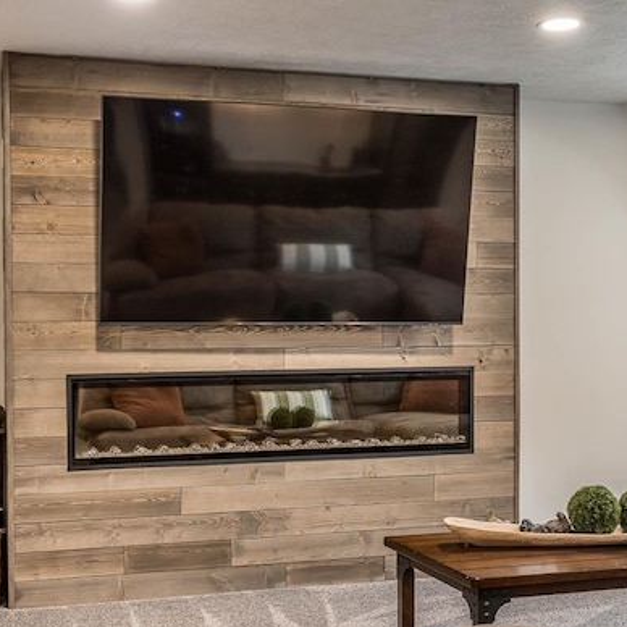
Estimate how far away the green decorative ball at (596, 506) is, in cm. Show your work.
Edge pixels: (566, 509), (620, 510)
Physical size ≈ 16.8 cm
Apparent size = sqrt((620 - 566)^2 + (510 - 509)^2) = 54 px
Focal length ≈ 1120 px
Depth = focal length * physical size / apparent size = 1120 * 16.8 / 54 = 348.4 cm
